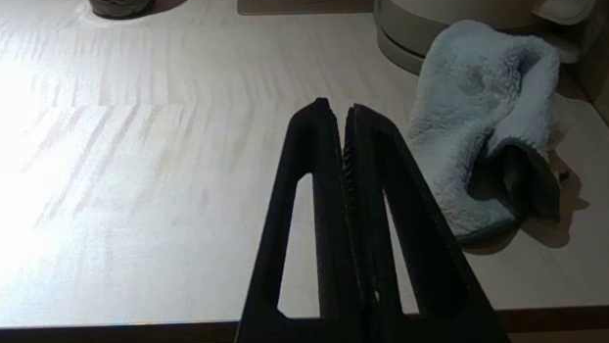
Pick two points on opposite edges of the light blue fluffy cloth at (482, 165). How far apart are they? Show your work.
Actual span ≈ 13.7 cm
Edges: (482, 243), (483, 25)
Span in pixels = √((483 - 482)² + (243 - 25)²) = 218 px
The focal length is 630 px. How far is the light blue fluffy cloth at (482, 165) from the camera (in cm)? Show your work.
Depth = focal length · actual span / span in pixels = 630 · 13.7 / 218 = 39.6 cm
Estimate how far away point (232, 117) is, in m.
0.464
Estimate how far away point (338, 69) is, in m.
0.517
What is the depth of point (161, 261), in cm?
35.3
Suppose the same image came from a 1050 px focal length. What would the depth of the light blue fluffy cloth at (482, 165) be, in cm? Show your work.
Depth = focal length · actual span / span in pixels = 1050 · 13.7 / 218 = 66.0 cm
